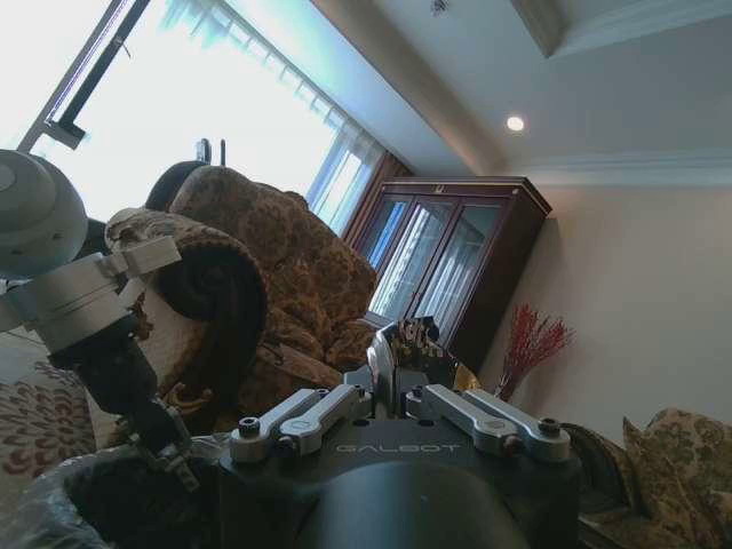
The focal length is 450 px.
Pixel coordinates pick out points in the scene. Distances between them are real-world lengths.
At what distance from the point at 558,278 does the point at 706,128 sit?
1097mm

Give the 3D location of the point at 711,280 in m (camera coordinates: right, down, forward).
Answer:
(1.769, 0.016, 2.228)

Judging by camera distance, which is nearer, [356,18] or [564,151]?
[356,18]

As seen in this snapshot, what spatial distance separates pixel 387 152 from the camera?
408.5 centimetres

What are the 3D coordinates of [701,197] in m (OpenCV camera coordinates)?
(1.882, -0.444, 2.443)

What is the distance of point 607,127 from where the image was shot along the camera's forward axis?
269.4 cm

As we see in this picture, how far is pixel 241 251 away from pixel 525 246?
7.957 feet

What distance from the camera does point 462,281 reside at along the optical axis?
2.909 metres

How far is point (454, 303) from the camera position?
9.328ft

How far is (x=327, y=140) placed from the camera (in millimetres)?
3725

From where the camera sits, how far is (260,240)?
1634 millimetres

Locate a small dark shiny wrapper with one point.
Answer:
(411, 339)

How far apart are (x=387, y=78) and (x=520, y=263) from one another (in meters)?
1.519

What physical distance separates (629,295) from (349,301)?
1645mm

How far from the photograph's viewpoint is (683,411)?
6.104 ft

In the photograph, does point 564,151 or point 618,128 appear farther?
point 564,151

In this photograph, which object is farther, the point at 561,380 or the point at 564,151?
the point at 564,151

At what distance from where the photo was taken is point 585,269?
8.967ft

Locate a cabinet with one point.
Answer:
(458, 263)
